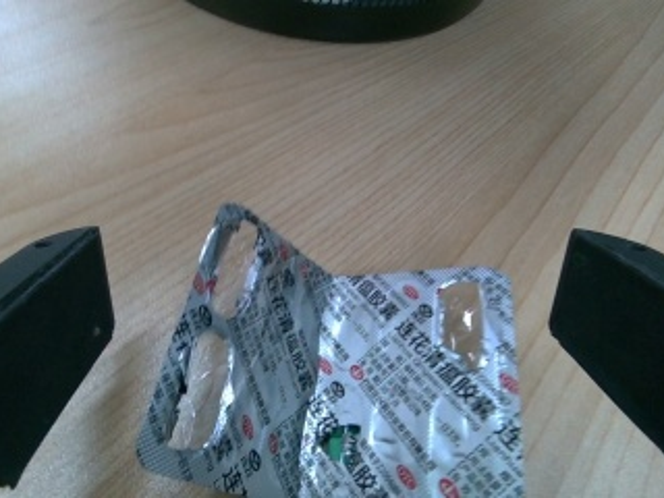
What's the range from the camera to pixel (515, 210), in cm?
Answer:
approximately 16 cm
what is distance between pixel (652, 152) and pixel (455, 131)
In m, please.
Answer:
approximately 0.08 m
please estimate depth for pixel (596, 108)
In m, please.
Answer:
approximately 0.19 m
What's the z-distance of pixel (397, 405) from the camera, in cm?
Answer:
approximately 10 cm
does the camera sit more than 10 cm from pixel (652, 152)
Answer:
yes
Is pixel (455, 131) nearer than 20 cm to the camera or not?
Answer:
yes
